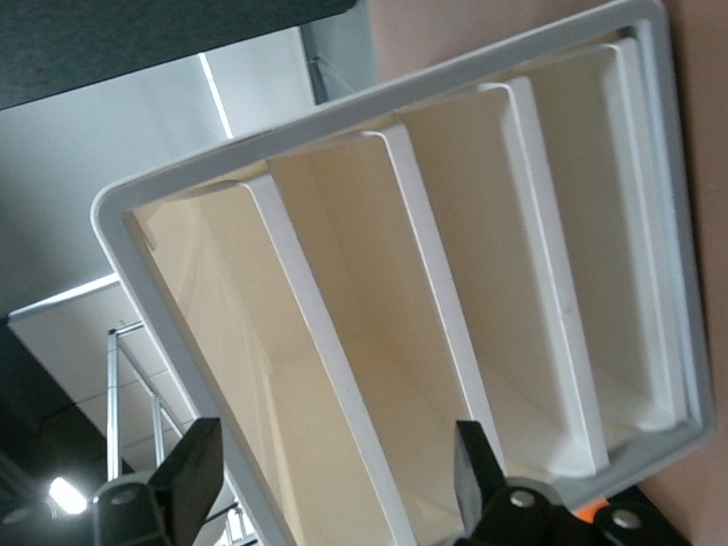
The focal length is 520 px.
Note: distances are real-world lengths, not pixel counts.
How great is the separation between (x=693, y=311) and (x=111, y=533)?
333 mm

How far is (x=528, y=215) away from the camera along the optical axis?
0.290 metres

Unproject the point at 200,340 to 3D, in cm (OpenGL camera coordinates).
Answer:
(-7.8, -3.2, -25.0)

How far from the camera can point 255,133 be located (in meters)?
0.220

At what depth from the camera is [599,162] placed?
0.308m

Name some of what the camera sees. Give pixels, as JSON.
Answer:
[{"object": "white drawer cabinet", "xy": [378, 325]}]

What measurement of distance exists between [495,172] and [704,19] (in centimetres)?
12.2

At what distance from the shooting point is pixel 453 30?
47.6 cm

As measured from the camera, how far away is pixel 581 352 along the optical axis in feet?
0.996

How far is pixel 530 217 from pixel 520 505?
205 millimetres

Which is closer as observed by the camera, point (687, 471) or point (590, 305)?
point (590, 305)

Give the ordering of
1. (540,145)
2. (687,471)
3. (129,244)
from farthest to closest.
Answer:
1. (687,471)
2. (540,145)
3. (129,244)

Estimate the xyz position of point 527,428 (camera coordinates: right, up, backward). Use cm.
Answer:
(11.7, -11.1, -37.0)

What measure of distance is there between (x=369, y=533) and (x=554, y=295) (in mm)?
184

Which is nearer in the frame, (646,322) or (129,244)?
(129,244)

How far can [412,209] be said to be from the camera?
0.259 metres

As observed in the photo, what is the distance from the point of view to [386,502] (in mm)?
293

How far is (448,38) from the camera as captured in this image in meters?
0.489
